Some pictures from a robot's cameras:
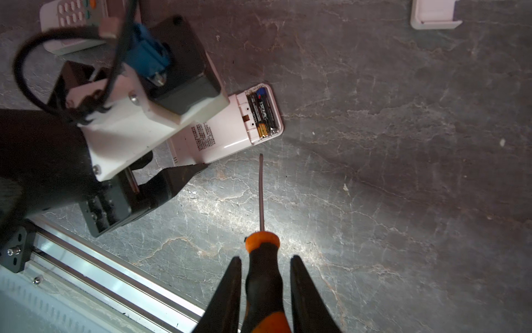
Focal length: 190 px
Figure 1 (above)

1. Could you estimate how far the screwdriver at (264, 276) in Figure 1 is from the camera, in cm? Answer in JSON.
{"answer_cm": 7.9}
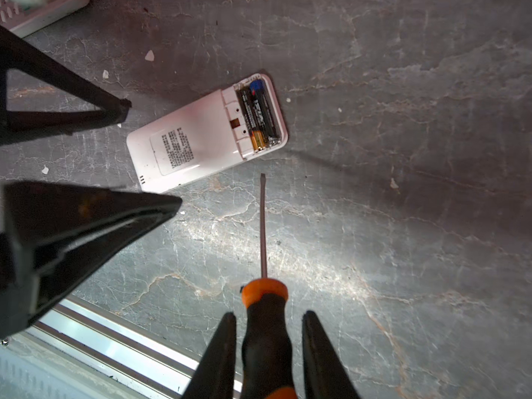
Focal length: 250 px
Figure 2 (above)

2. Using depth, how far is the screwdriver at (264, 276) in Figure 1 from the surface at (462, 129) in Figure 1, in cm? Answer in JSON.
{"answer_cm": 22.2}
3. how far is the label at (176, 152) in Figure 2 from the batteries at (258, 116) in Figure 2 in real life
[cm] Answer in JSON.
{"answer_cm": 7.0}
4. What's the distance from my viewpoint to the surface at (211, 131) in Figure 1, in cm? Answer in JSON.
{"answer_cm": 20.0}
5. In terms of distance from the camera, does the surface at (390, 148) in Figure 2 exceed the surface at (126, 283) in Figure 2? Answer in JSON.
{"answer": false}
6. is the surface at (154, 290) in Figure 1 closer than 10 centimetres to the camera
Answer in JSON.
{"answer": false}
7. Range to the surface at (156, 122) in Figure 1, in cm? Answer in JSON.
{"answer_cm": 10.3}
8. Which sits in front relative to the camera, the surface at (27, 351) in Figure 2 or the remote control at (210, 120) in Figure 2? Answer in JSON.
{"answer": "remote control at (210, 120) in Figure 2"}
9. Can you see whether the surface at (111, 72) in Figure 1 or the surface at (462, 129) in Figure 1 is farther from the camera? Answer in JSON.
{"answer": "surface at (462, 129) in Figure 1"}
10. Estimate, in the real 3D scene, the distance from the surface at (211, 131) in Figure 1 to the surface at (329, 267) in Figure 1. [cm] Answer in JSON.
{"answer_cm": 18.7}
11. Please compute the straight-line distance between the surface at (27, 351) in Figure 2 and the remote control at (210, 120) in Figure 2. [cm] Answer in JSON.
{"answer_cm": 33.1}
